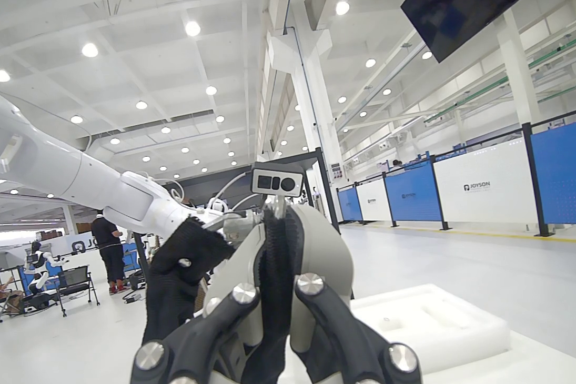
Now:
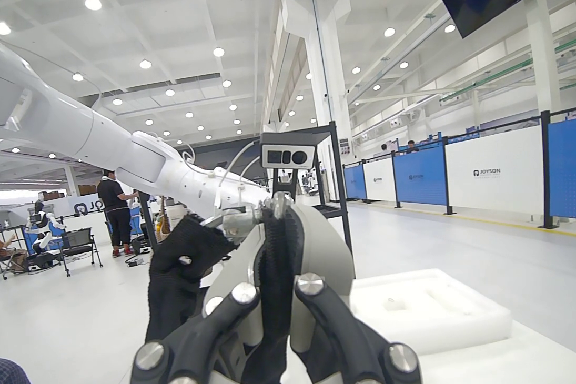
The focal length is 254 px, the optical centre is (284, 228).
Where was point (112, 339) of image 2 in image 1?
[109, 380]
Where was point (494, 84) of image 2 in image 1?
[475, 103]
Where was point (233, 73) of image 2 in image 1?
[226, 109]
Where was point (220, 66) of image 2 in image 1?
[213, 103]
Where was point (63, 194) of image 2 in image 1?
[61, 233]
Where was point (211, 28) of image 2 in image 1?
[202, 69]
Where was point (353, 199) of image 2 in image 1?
[350, 221]
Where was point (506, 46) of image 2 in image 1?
[482, 66]
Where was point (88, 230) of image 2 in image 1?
[85, 267]
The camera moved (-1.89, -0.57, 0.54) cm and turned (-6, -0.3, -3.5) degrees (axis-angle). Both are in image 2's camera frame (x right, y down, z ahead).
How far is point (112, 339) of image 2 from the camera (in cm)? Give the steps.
Same point in image 1: (109, 380)
Lens distortion: small
Corrected for the turn = (109, 380) rotated by (6, 0.3, 3.5) degrees = (112, 335)
Parallax in y = 335 − 339 = -4 px, too small to triangulate
Depth by eye ≈ 177.8 cm
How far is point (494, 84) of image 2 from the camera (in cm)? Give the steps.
Same point in image 1: (475, 103)
Lens distortion: too large to triangulate
Depth by eye ≈ 397.8 cm
